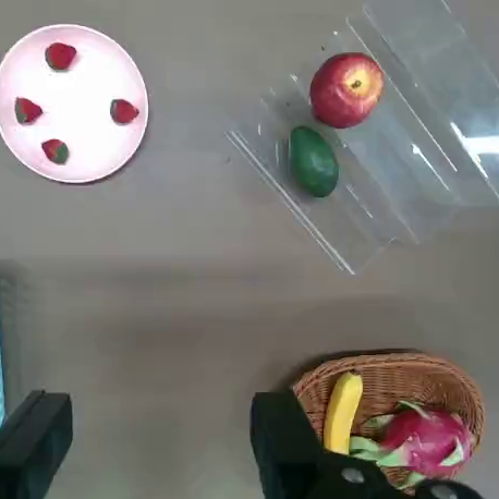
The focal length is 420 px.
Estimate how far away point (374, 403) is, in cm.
70.1
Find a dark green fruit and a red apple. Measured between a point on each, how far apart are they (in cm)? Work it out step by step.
Dark green fruit: at (313, 162), depth ≈ 54.0 cm
Red apple: at (345, 89), depth ≈ 44.9 cm
Difference in the image plane ≈ 5.7 cm
Depth difference = 54.0 − 44.9 = 9.1 cm
Total distance = √(difference in the image plane² + depth difference²) = √(5.7² + 9.1²) = 10.7 cm
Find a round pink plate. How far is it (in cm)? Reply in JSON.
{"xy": [74, 143], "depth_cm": 57.2}
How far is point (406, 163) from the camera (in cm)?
63.7
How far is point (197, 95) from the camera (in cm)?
58.6
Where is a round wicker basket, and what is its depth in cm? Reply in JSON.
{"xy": [427, 376], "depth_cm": 68.2}
